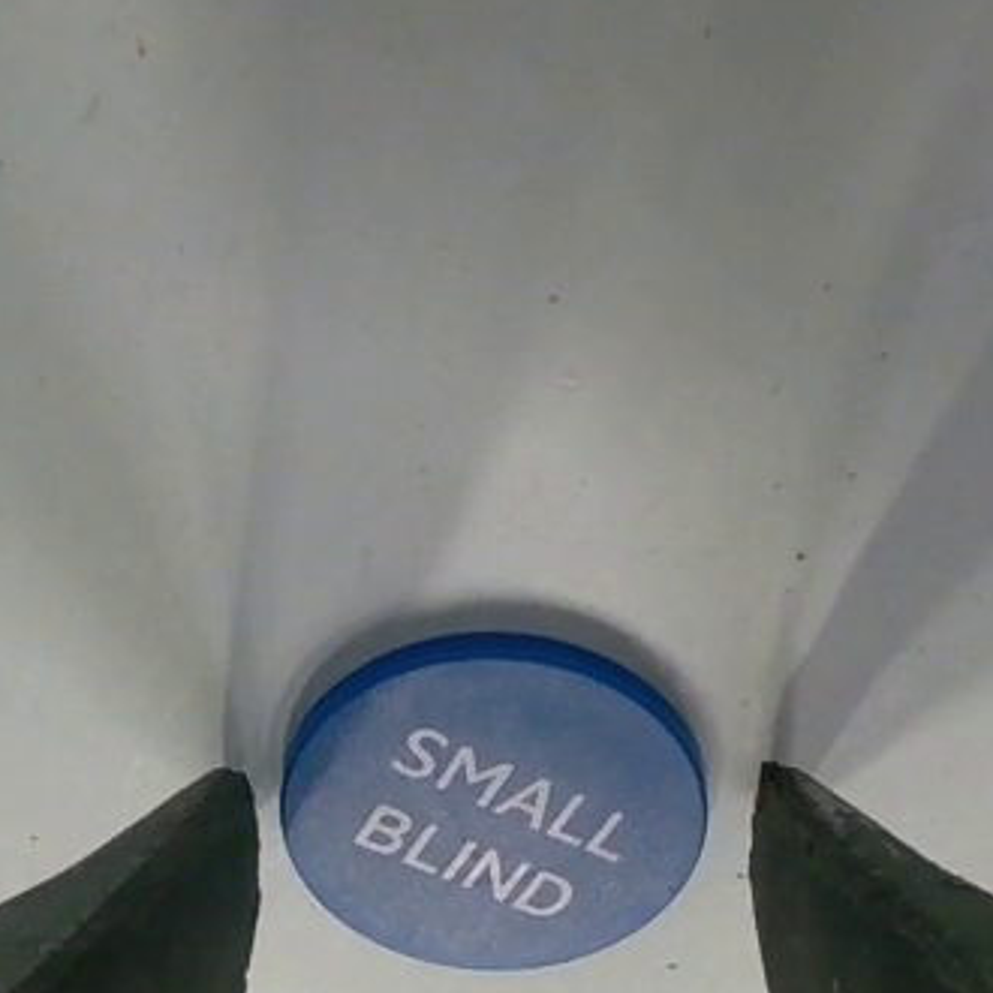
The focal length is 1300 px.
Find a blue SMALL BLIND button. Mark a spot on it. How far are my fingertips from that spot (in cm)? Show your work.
Where the fingertips would meet: pixel (502, 795), depth ~ 14.9 cm
Blue SMALL BLIND button: pixel (491, 762), depth ~ 14.2 cm
Forward = object depth - fingertip depth = 14.2 - 14.9 = -0.7 cm
Right of the fingertips ~ -0.1 cm
Down from the fingertips ~ -0.4 cm
Total distance = sqrt(forward**2 + right**2 + down**2) = sqrt((-0.7)**2 + (-0.1)**2 + (-0.4)**2) = 0.8 cm
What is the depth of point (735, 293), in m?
0.12
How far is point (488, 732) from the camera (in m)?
0.14
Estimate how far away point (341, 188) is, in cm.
11.1
